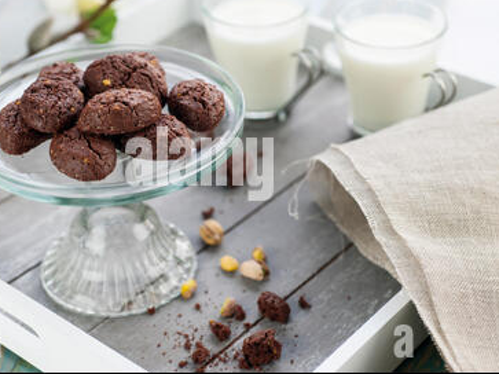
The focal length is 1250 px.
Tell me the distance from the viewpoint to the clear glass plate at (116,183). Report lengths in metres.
Approximately 0.712 m.

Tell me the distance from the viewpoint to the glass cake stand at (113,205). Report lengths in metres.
Approximately 0.745 m.

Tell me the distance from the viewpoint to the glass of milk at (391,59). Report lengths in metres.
Approximately 0.898 m.

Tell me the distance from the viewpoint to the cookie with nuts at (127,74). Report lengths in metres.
Approximately 0.753 m.

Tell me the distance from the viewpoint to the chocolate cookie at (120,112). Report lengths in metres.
Approximately 0.712 m.

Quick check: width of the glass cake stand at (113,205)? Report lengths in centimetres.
Approximately 17.5 cm.

